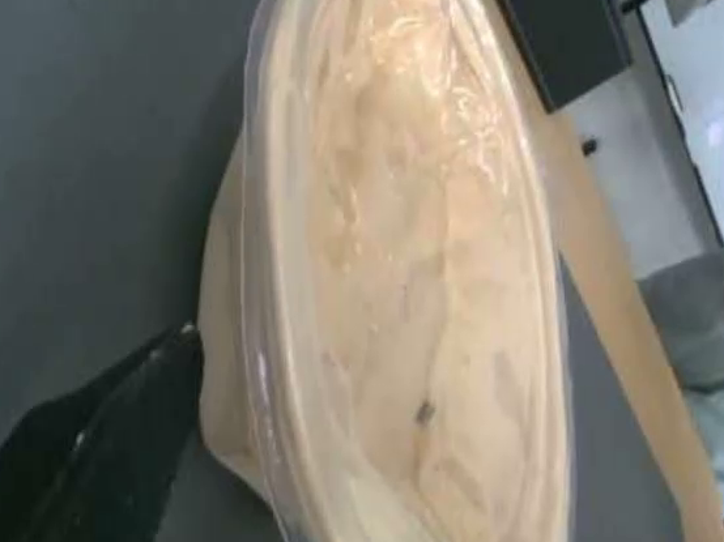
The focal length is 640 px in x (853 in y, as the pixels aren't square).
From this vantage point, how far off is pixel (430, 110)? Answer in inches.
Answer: 9.5 inches
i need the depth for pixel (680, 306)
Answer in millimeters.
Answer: 1220 millimeters
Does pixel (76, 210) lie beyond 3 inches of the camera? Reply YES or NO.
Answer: YES
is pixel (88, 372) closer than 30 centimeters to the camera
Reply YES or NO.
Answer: YES
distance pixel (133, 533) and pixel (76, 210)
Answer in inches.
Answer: 3.0 inches
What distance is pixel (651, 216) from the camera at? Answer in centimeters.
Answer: 298.0 centimeters
